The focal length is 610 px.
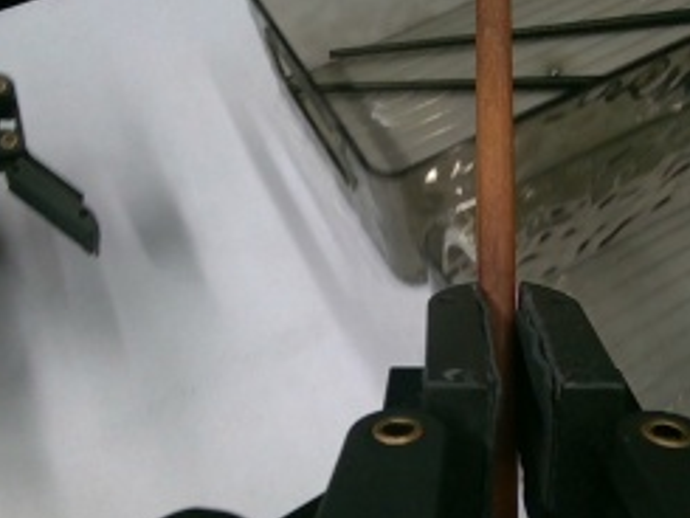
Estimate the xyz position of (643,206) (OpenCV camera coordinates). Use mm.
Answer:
(128, -23, 248)

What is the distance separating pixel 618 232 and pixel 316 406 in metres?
0.147

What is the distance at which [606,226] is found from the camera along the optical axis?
0.246 meters

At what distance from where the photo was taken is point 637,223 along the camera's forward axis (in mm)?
254

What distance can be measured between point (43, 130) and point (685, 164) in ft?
1.077

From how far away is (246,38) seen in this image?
1.226ft

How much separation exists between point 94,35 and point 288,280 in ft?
0.732

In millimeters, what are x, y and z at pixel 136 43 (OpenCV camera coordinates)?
(-120, -126, 388)

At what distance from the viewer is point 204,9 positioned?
0.395 metres

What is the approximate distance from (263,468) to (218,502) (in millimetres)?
20

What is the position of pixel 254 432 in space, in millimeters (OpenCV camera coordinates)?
(-34, 69, 246)

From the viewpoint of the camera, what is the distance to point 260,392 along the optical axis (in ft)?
0.834

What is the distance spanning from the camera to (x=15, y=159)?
0.250 meters

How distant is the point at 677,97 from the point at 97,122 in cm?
29.3

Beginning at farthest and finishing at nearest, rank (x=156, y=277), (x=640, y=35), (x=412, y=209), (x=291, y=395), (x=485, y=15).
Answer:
(x=640, y=35), (x=156, y=277), (x=291, y=395), (x=412, y=209), (x=485, y=15)

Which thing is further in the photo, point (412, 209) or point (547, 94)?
point (547, 94)

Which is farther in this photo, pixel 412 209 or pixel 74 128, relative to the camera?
pixel 74 128

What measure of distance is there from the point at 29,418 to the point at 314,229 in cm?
14.2

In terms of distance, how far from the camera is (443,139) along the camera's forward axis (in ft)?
0.997

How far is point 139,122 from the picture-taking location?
352mm

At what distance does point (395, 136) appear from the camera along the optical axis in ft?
1.021

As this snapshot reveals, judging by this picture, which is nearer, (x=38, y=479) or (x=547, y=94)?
(x=38, y=479)

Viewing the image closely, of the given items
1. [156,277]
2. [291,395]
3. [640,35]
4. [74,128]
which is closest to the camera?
[291,395]
